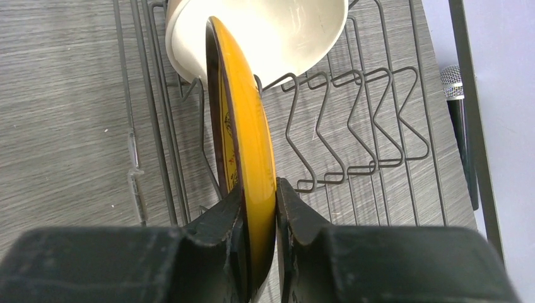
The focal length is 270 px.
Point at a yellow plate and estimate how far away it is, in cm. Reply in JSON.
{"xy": [242, 137], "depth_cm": 10.0}
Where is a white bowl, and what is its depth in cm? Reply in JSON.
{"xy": [286, 31], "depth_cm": 20.9}
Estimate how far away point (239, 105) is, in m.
0.103
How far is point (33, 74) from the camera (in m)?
0.188
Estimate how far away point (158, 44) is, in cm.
22.6
